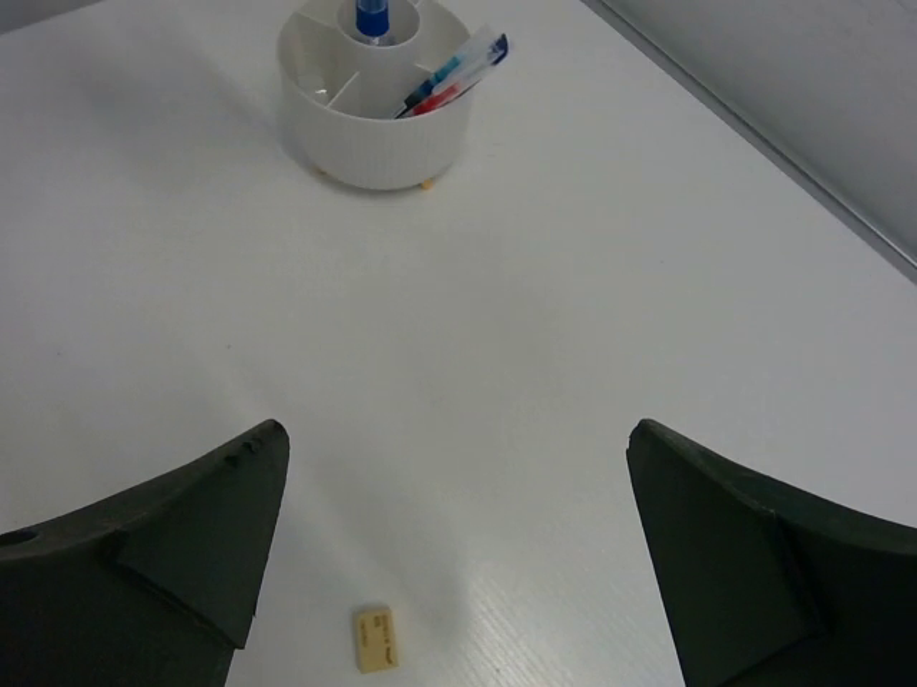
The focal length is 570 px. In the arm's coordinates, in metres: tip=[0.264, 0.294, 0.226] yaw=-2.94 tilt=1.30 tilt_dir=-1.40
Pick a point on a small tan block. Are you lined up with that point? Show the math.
Small tan block: at (374, 626)
Where the gripper would land if it went straight down: (423, 548)
Error right in the picture: about -0.029 m
Error up in the picture: about -0.045 m
Picture right, in the arm's axes = (cos(yaw), sin(yaw)) = (cos(-2.94), sin(-2.94)) = (-0.980, -0.200)
Picture up, in the arm's axes = (-sin(yaw), cos(yaw)) = (0.200, -0.980)
Move = error right * picture right + error up * picture up = -0.029 * (-0.980, -0.200) + (-0.045) * (0.200, -0.980) = (0.019, 0.050) m
Goal = tip + move = (0.264, 0.294) + (0.019, 0.050) = (0.283, 0.344) m
Length of the move = sqrt(0.019^2 + 0.050^2) = 0.053 m
Lined up (within 0.02 m)? 0.053 >= 0.02, so no
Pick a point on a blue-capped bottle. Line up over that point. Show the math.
Blue-capped bottle: at (374, 29)
Where the gripper would land if it went straight down: (423, 548)
Error right in the picture: about -0.045 m
Error up in the picture: about 0.319 m
Picture right, in the arm's axes = (cos(yaw), sin(yaw)) = (cos(-2.94), sin(-2.94)) = (-0.980, -0.200)
Picture up, in the arm's axes = (-sin(yaw), cos(yaw)) = (0.200, -0.980)
Move = error right * picture right + error up * picture up = -0.045 * (-0.980, -0.200) + 0.319 * (0.200, -0.980) = (0.108, -0.304) m
Goal = tip + move = (0.264, 0.294) + (0.108, -0.304) = (0.372, -0.010) m
Length of the move = sqrt(0.108^2 + (-0.304)^2) = 0.323 m
Lined up to begin with (within 0.02 m)? 0.323 >= 0.02, so no
